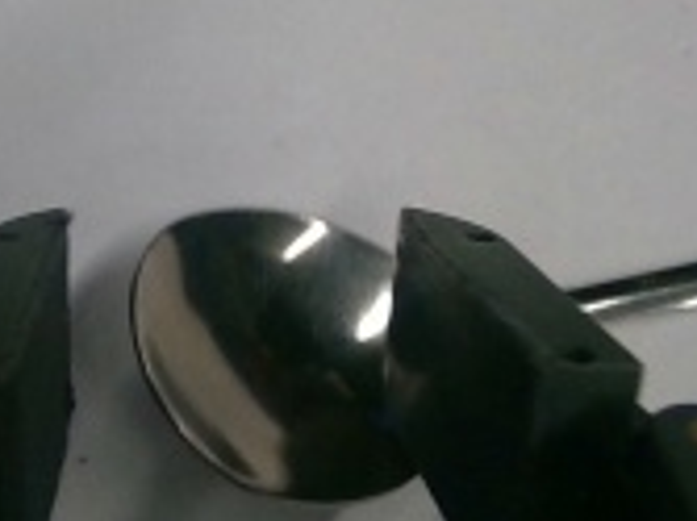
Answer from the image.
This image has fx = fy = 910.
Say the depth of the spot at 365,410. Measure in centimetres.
10.1cm.
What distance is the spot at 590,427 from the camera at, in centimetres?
7.2cm.
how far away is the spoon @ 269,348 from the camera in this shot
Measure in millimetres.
100mm.
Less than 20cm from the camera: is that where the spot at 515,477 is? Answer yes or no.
Yes.
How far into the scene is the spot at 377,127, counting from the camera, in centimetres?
13.5cm.
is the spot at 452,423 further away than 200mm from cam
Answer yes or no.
No.
